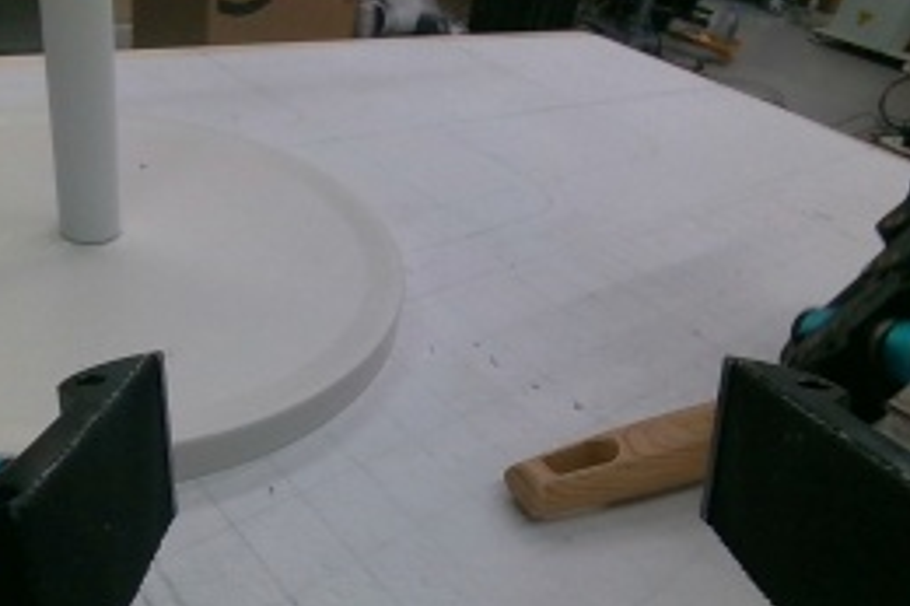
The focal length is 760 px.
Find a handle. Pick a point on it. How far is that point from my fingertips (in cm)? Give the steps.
Where the fingertips would meet: at (432, 418), depth ≈ 11.4 cm
Handle: at (642, 460), depth ≈ 20.5 cm
Forward = object depth − fingertip depth = 20.5 − 11.4 = 9.1 cm
Right of the fingertips ≈ 6.4 cm
Down from the fingertips ≈ 1.7 cm
Straight-line distance = √(forward² + right² + down²) = √(9.1² + 6.4² + 1.7²) = 11.3 cm
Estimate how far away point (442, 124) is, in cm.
45.0
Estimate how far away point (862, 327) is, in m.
0.200
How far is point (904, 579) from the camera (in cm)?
7.1
